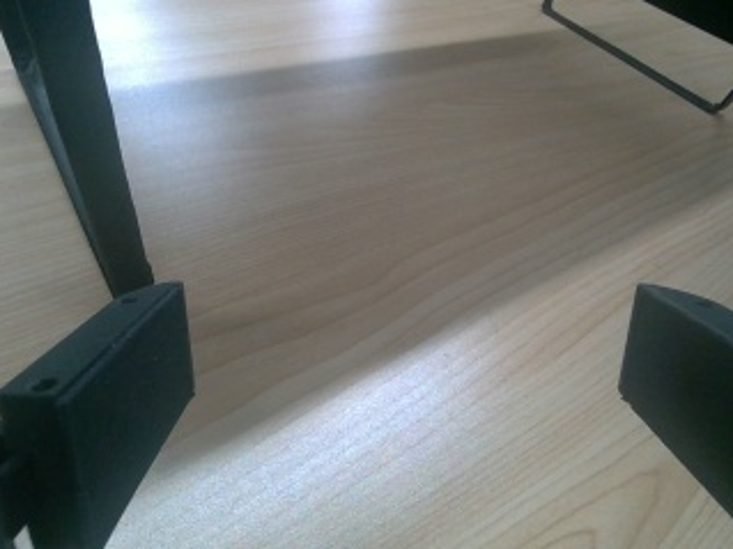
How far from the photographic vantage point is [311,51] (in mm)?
331

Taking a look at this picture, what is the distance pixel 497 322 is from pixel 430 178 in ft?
0.301

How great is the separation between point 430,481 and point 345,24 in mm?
332

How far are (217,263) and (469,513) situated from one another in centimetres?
12.7

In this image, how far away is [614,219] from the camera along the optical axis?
0.846 ft

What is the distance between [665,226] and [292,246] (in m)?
0.195

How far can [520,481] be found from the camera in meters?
0.156

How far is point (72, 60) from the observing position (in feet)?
0.344

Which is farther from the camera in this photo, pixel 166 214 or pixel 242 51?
pixel 242 51

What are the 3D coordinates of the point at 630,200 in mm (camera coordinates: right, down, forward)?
(144, -40, 271)

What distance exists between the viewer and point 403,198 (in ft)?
0.792

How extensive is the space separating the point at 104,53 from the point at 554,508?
0.321 metres

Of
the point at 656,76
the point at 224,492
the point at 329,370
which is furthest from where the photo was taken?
the point at 656,76

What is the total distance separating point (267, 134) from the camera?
0.852ft

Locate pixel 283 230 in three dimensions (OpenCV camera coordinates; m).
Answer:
(-0.036, -0.019, 0.214)

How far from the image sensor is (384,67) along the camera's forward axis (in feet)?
1.090

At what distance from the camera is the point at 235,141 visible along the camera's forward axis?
0.251 metres

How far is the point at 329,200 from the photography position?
23.2cm

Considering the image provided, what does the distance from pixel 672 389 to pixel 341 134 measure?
21.7 cm

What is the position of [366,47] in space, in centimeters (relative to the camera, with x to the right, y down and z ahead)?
(0.0, -16.0, 34.9)

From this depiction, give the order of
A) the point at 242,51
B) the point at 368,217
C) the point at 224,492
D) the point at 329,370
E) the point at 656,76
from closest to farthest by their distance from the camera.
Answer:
the point at 224,492
the point at 329,370
the point at 368,217
the point at 242,51
the point at 656,76

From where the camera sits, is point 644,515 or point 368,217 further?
point 368,217

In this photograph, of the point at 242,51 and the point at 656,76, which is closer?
the point at 242,51
